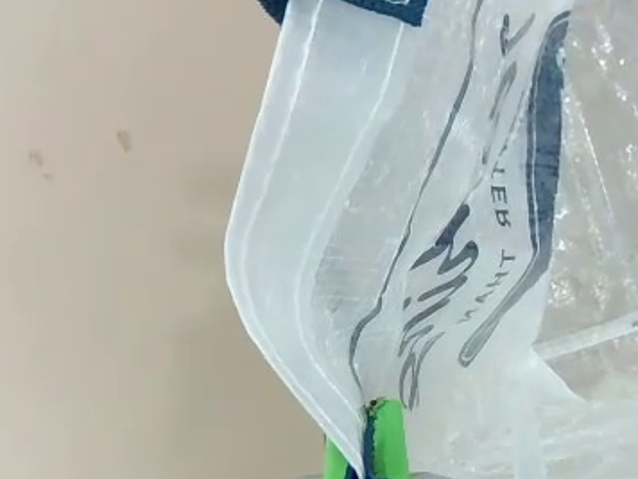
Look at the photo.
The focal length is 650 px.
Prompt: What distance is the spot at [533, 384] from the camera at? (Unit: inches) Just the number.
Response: 13.0

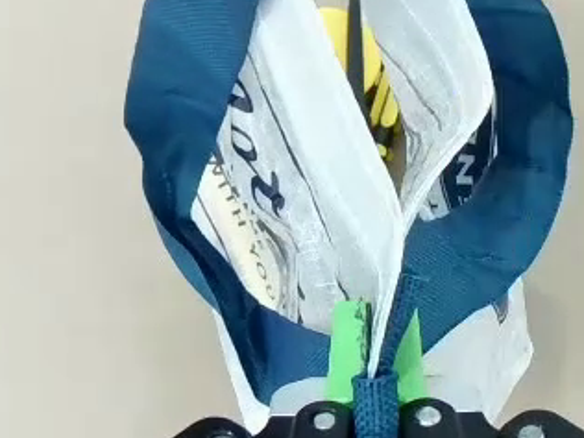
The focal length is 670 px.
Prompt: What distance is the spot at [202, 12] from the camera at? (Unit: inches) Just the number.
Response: 5.3

